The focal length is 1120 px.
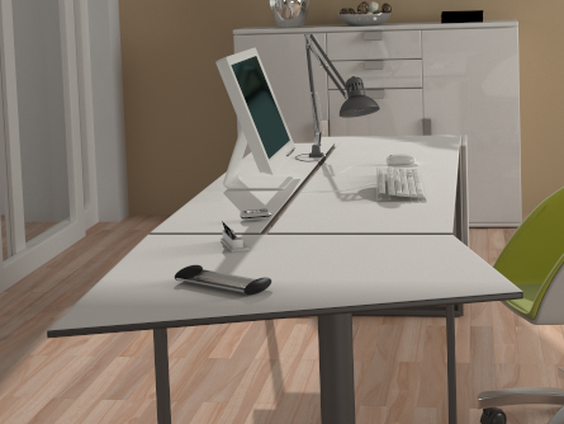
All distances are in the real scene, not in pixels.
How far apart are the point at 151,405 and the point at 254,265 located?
1.25 m

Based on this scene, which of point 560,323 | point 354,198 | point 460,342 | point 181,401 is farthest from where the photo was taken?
point 460,342

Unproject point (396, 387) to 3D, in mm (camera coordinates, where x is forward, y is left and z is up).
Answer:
(3772, -378, -573)

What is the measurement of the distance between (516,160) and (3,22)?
271 centimetres

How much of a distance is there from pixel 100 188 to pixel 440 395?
3.29 metres

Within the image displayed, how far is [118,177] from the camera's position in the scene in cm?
650

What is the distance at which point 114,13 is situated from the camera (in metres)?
6.38

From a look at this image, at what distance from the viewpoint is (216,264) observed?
104 inches

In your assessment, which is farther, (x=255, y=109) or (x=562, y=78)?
(x=562, y=78)

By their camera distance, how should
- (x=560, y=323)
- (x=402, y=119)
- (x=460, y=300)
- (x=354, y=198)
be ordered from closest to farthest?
(x=460, y=300) < (x=560, y=323) < (x=354, y=198) < (x=402, y=119)

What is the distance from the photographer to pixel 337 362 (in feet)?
8.58

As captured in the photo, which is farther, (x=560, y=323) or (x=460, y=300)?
(x=560, y=323)

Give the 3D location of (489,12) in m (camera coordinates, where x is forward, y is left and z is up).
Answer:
(6.10, -1.16, 1.11)

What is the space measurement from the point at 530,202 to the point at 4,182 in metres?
2.90

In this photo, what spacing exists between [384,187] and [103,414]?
1168 millimetres

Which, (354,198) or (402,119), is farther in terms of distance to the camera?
(402,119)

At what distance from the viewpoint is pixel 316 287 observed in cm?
242

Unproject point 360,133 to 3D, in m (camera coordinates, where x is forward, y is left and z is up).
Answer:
(5.99, -0.42, 0.42)

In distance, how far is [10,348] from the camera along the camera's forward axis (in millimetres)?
4339

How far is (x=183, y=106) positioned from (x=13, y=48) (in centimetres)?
147

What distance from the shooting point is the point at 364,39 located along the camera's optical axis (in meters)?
5.84

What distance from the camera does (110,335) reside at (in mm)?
4442

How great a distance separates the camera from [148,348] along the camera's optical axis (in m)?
4.27
